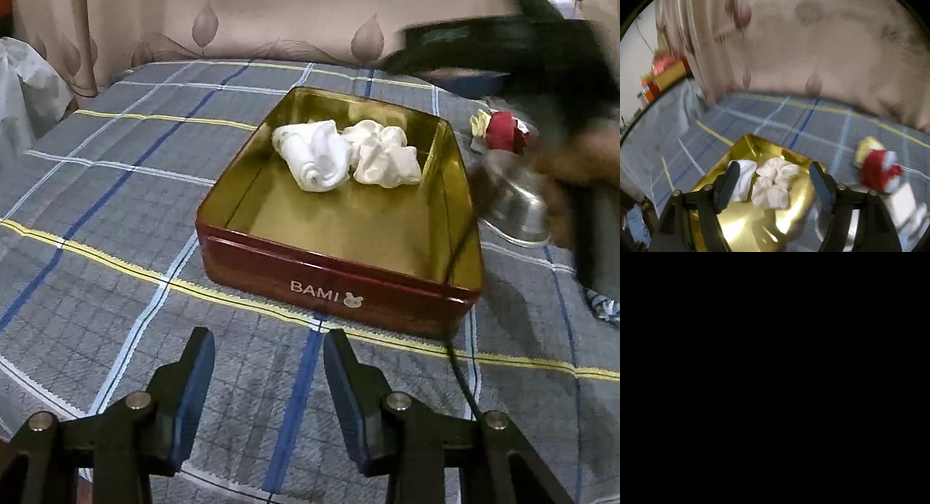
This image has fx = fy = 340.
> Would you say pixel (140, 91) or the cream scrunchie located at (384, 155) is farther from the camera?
Pixel (140, 91).
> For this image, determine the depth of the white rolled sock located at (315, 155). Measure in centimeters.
About 27.1 centimetres.
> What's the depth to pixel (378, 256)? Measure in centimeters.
About 24.6 centimetres.
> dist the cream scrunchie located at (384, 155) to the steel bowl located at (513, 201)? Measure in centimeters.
About 13.2 centimetres.
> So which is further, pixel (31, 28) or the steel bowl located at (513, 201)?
Pixel (31, 28).
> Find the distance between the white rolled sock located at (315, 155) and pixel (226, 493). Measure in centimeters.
About 24.6 centimetres.
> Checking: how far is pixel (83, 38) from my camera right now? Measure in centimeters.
About 41.8 centimetres.
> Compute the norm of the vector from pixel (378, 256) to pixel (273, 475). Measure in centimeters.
About 16.5 centimetres.
